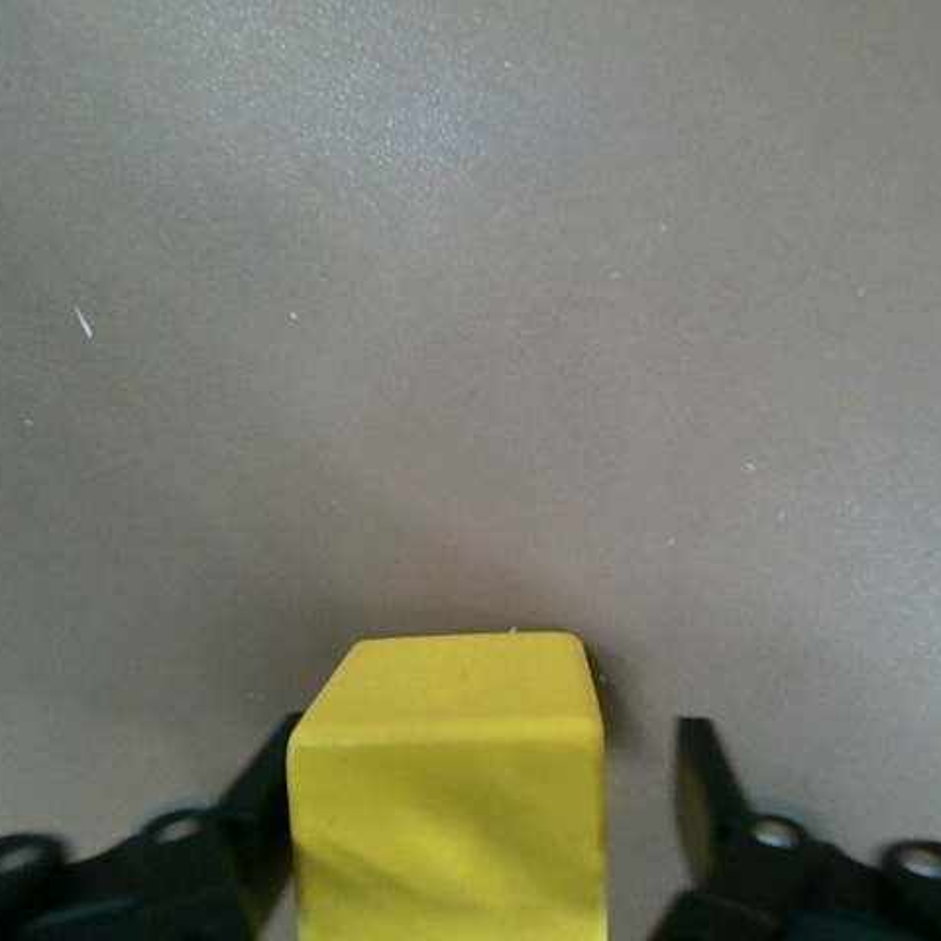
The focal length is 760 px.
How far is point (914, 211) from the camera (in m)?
0.159
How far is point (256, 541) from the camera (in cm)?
15.8
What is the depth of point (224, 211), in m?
0.152
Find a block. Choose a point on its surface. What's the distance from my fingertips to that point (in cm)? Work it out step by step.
Where the fingertips would meet: pixel (507, 749), depth ≈ 16.4 cm
Block: pixel (444, 763), depth ≈ 10.9 cm
Ahead = object depth - fingertip depth = 10.9 - 16.4 = -5.5 cm
Right of the fingertips ≈ -0.5 cm
Down from the fingertips ≈ -1.8 cm
Distance = sqrt(ahead^2 + right^2 + down^2) = sqrt((-5.5)^2 + (-0.5)^2 + (-1.8)^2) = 5.8 cm
